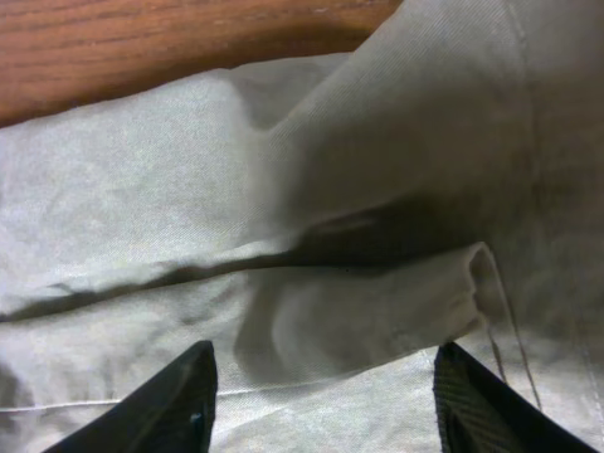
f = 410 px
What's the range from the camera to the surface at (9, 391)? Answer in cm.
approximately 18.3 cm
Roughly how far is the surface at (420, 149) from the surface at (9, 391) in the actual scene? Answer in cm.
approximately 19.8 cm
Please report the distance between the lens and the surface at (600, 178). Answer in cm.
approximately 9.2 cm
